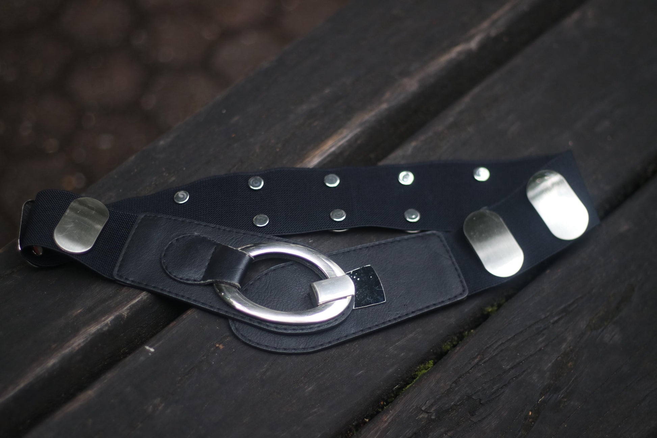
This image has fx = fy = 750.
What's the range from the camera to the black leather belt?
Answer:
47.8 centimeters
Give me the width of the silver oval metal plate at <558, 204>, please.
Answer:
2.7 centimeters
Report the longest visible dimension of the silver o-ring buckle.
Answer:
8.1 centimeters
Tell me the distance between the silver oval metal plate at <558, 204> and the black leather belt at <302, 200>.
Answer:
16.3 centimeters
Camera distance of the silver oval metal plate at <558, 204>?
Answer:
47.4 centimeters
